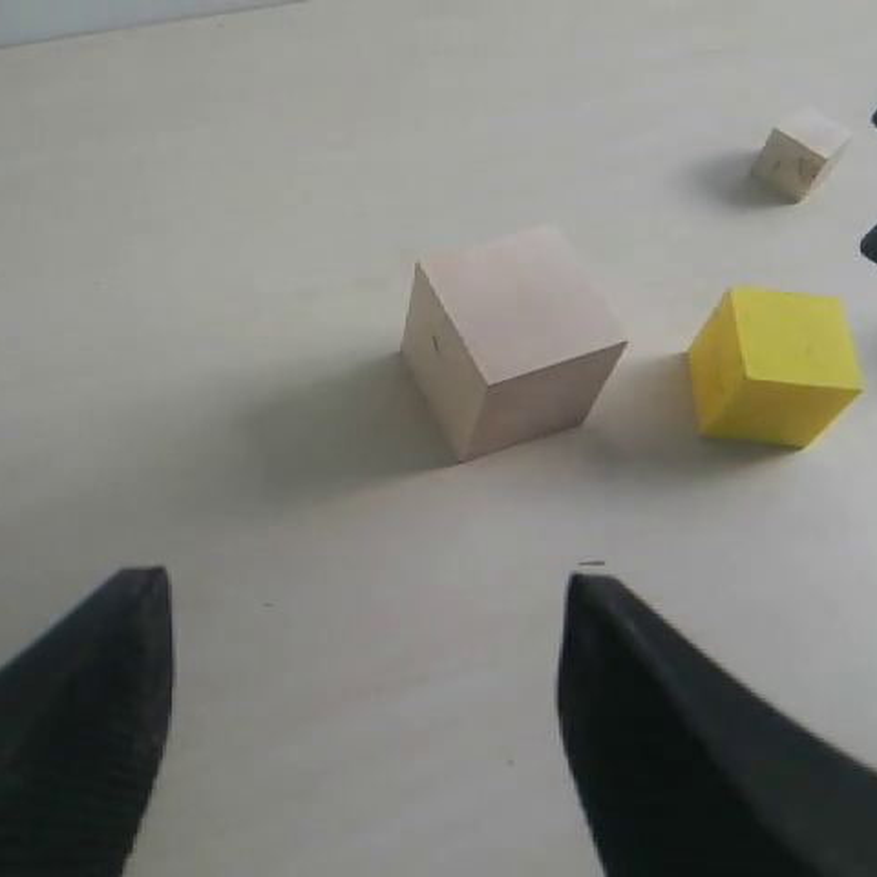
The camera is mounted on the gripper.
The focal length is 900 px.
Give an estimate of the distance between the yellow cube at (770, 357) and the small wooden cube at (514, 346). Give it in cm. 13.7 cm.
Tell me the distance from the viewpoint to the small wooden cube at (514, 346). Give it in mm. 426 mm.
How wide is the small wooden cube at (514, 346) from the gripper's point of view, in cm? 11.0 cm.
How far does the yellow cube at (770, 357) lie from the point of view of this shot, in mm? 457 mm.
